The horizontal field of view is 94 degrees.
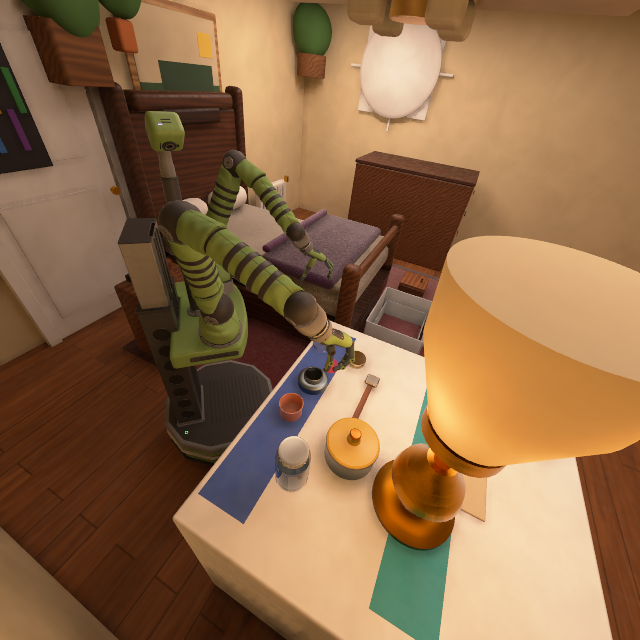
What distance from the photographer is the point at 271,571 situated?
0.728 m

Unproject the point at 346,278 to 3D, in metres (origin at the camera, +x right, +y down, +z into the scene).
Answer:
(0.173, -0.271, 1.926)

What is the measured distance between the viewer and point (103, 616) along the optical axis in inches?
48.03

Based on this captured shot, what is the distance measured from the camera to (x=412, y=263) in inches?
154.18

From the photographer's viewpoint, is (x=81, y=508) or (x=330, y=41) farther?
(x=330, y=41)

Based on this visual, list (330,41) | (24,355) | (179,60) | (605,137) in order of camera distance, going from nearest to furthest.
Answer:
(24,355) < (179,60) < (605,137) < (330,41)

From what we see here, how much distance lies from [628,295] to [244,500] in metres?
0.947

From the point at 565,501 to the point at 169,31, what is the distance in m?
3.658

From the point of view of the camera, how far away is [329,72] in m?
3.894

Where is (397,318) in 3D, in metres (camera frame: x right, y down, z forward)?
(0.772, -0.015, 2.939)

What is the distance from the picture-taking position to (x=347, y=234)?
8.802 feet

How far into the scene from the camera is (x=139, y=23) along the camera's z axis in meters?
2.087

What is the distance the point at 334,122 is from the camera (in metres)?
4.190

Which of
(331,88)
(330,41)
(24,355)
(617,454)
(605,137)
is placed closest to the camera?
(617,454)

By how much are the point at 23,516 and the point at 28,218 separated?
171.0 centimetres

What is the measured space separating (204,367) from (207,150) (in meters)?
2.104

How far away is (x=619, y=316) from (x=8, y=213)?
2732 millimetres

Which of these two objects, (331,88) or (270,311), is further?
(331,88)

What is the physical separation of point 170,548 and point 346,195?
4622 mm

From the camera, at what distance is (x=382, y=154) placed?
3.878 m

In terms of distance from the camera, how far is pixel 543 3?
5.277ft

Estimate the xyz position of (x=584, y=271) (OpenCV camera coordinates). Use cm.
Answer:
(40.1, -7.3, 44.7)

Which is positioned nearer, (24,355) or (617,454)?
(617,454)
